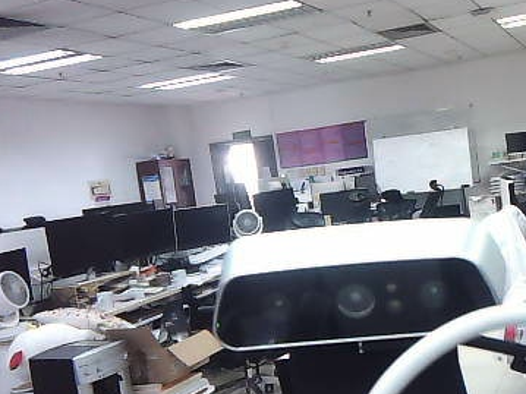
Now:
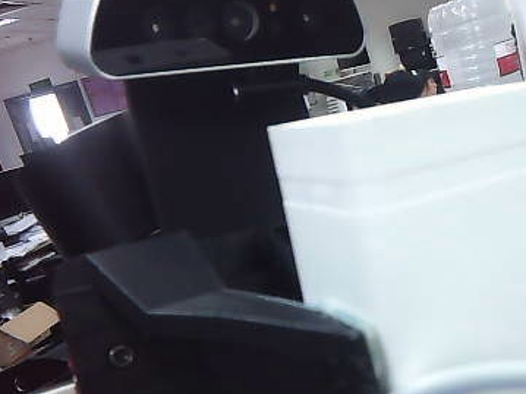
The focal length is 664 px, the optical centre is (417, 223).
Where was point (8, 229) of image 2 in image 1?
[191, 258]
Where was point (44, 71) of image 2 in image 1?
[247, 122]
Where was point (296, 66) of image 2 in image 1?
moved
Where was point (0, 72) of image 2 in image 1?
[212, 120]
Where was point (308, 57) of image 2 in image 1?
moved
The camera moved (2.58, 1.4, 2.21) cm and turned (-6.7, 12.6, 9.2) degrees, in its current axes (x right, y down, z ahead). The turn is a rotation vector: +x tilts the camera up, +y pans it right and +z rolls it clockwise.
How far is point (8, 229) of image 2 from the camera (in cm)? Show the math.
In image 1: (191, 258)
Lens distortion: small
With the camera's turn undone = (191, 258) rotated by (6.7, -12.6, -9.2) degrees = (17, 232)
Disparity in x = 17 - 8 = 9 px, too small to triangulate
Estimated depth ≈ 323.0 cm
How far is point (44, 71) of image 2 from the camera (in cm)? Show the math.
In image 1: (247, 122)
Lens distortion: small
With the camera's turn undone = (247, 122) rotated by (6.7, -12.6, -9.2) degrees = (50, 73)
Disparity in x = 50 - 44 = 6 px, too small to triangulate
Estimated depth ≈ 511.2 cm
